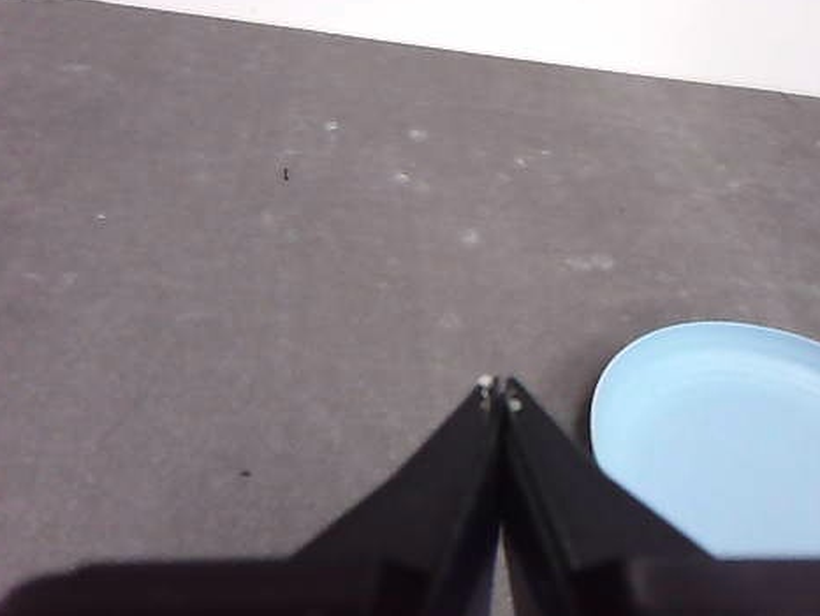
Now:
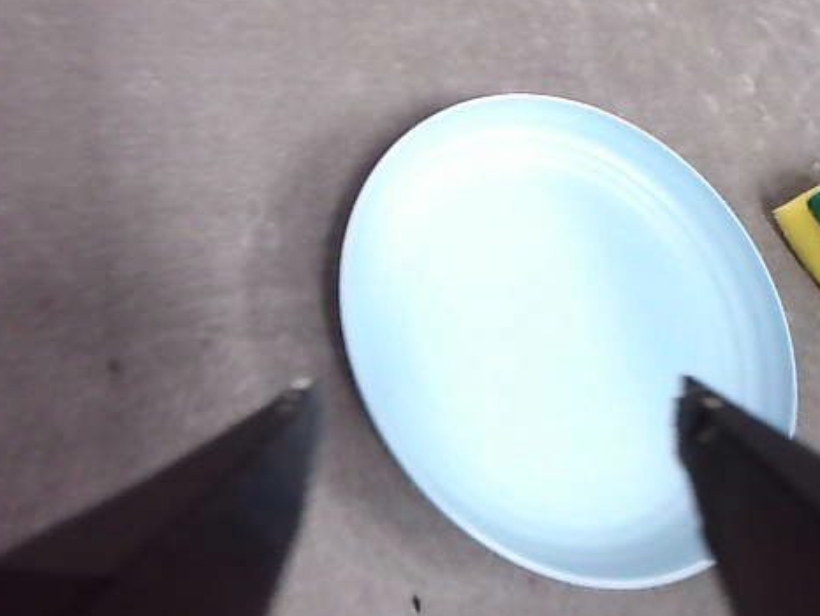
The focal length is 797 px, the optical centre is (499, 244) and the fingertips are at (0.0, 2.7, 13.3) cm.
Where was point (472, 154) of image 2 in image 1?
[687, 368]
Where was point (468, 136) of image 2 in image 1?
[684, 355]
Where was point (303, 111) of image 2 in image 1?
[557, 341]
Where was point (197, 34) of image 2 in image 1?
[484, 295]
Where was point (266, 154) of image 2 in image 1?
[532, 364]
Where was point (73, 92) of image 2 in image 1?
[405, 323]
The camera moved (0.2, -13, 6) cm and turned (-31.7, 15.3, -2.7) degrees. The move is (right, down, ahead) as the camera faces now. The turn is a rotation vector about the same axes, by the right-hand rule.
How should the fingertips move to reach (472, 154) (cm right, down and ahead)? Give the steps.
Same point in image 1: (687, 368)
Lens distortion: small
Without the rotation = (687, 368) rotated by (31.7, -15.3, 2.7) degrees = (475, -88)
Disparity in y = -88 − 154 = -242 px
Pixels from centre = -88 − 244 = -332 px
Depth = (focal length × move down − pixels from centre × move ahead) / disparity = (797 × (-13) − (-332) × 6) / (-242) = (-10361 − (-1992)) / (-242) = -8369 / (-242) = 34.6 cm
Right of the camera = (x − centre x) × depth / focal length = (472 − 499) × 34.6 / 797 = -1.2 cm
Down from the camera = (y − centre y) × depth / focal length = (154 − 244) × 34.6 / 797 = -3.9 cm
From the fingertips = (right, down, depth) − fingertips = (-1.2, -3.9, 34.6) − (0.0, 2.7, 13.3) = (-1.2, -6.6, 21.3) cm
Between the fingers? no
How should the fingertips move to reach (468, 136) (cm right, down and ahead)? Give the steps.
Same point in image 1: (684, 355)
Lens distortion: small
Without the rotation = (684, 355) rotated by (31.7, -15.3, 2.7) degrees = (474, -103)
Disparity in y = -103 − 136 = -239 px
Pixels from centre = -103 − 244 = -347 px
Depth = (focal length × move down − pixels from centre × move ahead) / disparity = (797 × (-13) − (-347) × 6) / (-239) = (-10361 − (-2082)) / (-239) = -8279 / (-239) = 34.6 cm
Right of the camera = (x − centre x) × depth / focal length = (468 − 499) × 34.6 / 797 = -1.3 cm
Down from the camera = (y − centre y) × depth / focal length = (136 − 244) × 34.6 / 797 = -4.7 cm
From the fingertips = (right, down, depth) − fingertips = (-1.3, -4.7, 34.6) − (0.0, 2.7, 13.3) = (-1.3, -7.4, 21.3) cm
Between the fingers? no
